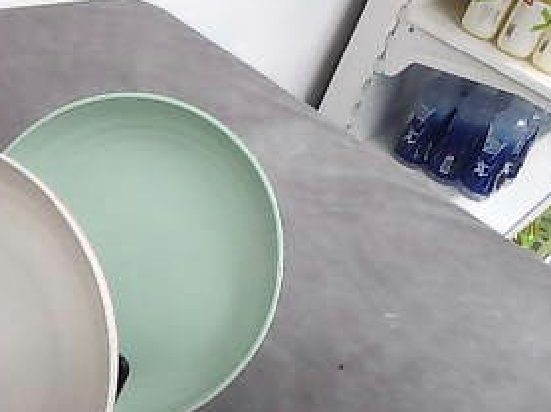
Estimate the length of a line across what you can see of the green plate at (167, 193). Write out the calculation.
Real size ≈ 19.3 cm
Edge pixels: (110, 95), (221, 388)
Size in the image = √((221 − 110)² + (388 − 95)²) = 313 px
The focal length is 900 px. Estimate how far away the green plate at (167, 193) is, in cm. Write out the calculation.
Depth = focal length × real size ÷ size in the image = 900 × 19.3 ÷ 313 = 55.5 cm
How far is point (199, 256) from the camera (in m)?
0.55
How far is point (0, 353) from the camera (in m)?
0.43
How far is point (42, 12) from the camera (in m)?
1.02
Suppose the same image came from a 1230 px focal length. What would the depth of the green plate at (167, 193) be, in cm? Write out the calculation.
Depth = focal length × real size ÷ size in the image = 1230 × 19.3 ÷ 313 = 75.8 cm
